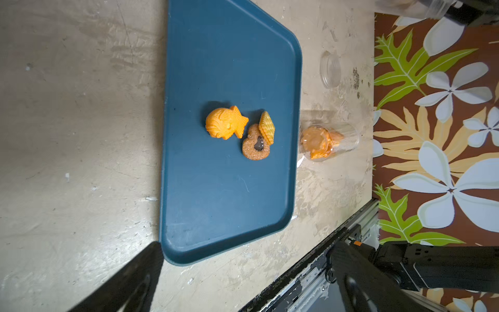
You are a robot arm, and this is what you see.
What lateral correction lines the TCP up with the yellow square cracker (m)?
right by 0.024 metres
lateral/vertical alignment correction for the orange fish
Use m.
left by 0.026 metres, up by 0.027 metres
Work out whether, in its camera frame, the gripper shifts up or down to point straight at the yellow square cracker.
up
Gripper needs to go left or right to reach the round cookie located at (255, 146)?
right
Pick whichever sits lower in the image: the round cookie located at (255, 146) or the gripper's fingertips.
the gripper's fingertips
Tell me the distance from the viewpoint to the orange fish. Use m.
around 0.206 metres
